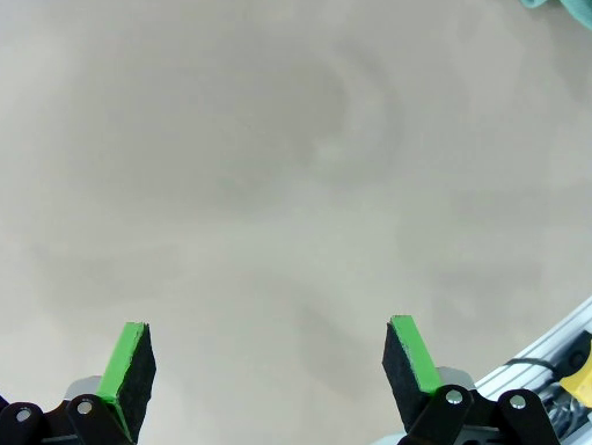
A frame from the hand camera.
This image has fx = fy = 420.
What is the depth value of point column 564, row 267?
10.9 in

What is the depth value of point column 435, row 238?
10.4 in

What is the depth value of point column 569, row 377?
17.7 in

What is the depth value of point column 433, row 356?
11.9 in

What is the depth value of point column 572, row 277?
11.1 in

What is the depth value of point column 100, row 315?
11.1 in

